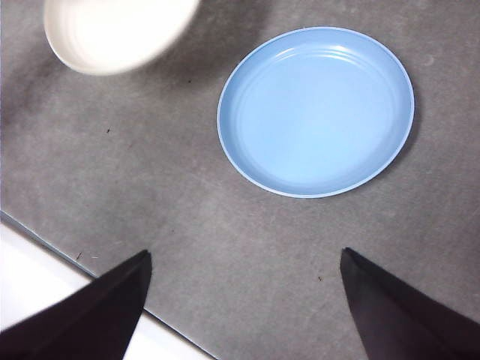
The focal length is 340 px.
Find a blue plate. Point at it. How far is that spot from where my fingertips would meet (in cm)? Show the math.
Where the fingertips would meet: at (248, 260), depth ~ 12.3 cm
Blue plate: at (315, 109), depth ~ 37.1 cm
Ahead = object depth - fingertip depth = 37.1 - 12.3 = 24.8 cm
Right of the fingertips ~ 7.5 cm
Down from the fingertips ~ -10.6 cm
Straight-line distance = sqrt(ahead**2 + right**2 + down**2) = sqrt(24.8**2 + 7.5**2 + (-10.6)**2) = 28.0 cm
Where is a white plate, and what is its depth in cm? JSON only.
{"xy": [112, 30], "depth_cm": 44.2}
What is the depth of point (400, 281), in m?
0.096
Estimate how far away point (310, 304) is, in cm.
31.1
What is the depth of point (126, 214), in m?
0.388
